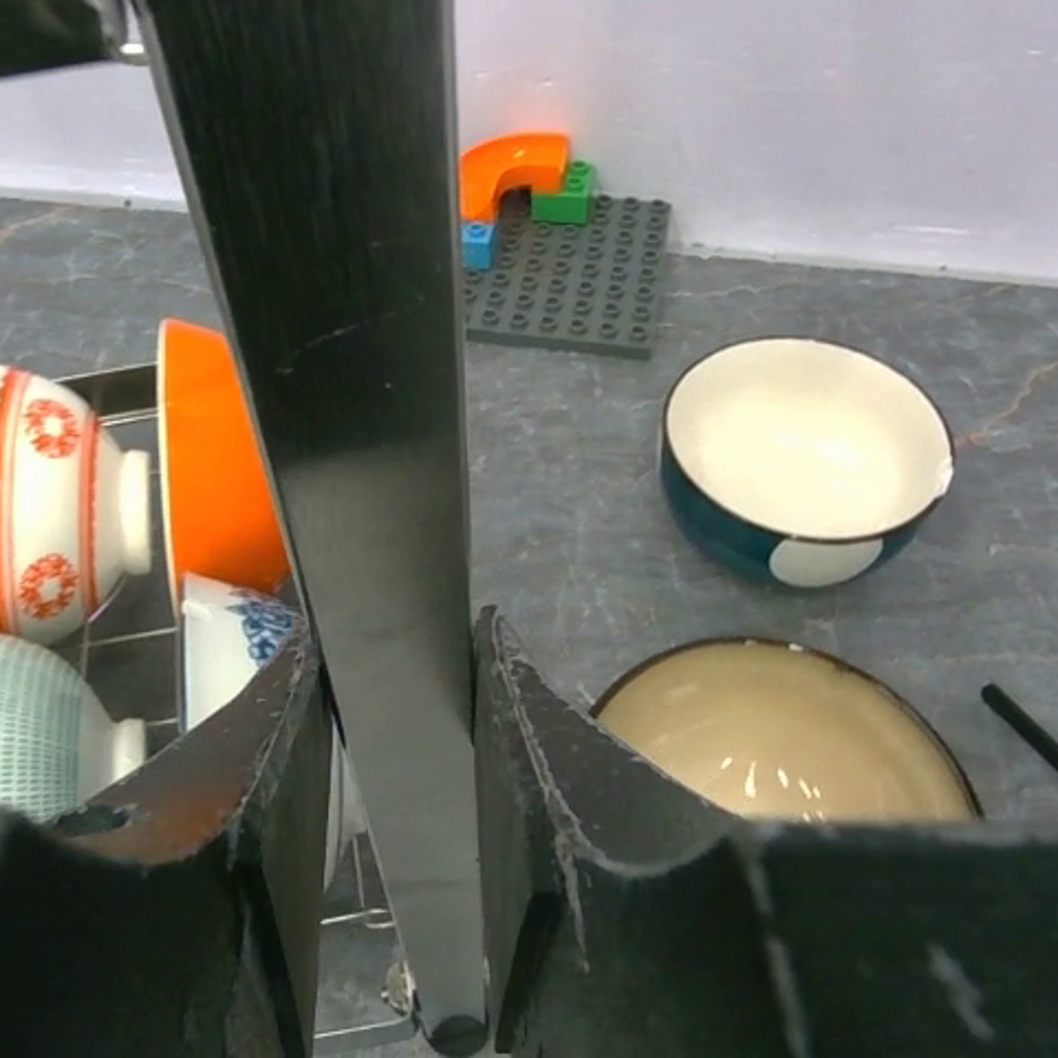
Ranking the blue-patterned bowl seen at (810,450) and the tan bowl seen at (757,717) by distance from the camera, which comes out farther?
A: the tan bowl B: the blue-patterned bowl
B
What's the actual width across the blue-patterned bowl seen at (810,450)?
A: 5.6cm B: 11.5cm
B
